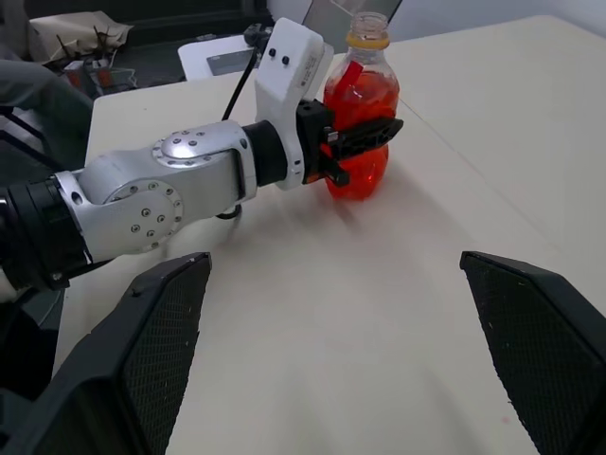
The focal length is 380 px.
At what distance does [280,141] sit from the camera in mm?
274

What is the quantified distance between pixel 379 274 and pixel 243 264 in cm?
11.4

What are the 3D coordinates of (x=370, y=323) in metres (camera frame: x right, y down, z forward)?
(0.054, 0.072, 0.278)

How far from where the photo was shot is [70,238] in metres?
0.219

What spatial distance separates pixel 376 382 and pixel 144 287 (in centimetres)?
21.2

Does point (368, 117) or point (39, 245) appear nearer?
point (39, 245)

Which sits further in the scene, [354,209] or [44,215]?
[354,209]

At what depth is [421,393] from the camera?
0.793 ft

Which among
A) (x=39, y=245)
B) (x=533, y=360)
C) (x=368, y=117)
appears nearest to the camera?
(x=533, y=360)

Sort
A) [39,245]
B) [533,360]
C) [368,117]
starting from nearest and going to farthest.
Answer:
[533,360] → [39,245] → [368,117]

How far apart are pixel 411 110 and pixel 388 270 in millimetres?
264

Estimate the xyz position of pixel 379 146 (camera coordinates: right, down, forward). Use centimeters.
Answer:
(7.0, -6.9, 32.1)

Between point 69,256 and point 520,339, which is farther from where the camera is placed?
point 69,256

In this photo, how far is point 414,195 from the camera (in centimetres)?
37.1

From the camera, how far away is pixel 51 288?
226 millimetres

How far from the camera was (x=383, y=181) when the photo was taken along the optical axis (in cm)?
38.7

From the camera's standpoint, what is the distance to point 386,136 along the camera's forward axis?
31.9 cm

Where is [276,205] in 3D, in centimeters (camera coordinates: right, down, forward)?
(-2.0, -2.1, 36.9)

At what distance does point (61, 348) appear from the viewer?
0.915 feet

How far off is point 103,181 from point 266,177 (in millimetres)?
112

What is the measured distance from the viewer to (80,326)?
0.952 feet

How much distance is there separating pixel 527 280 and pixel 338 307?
0.219 m

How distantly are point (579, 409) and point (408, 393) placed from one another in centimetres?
19.7
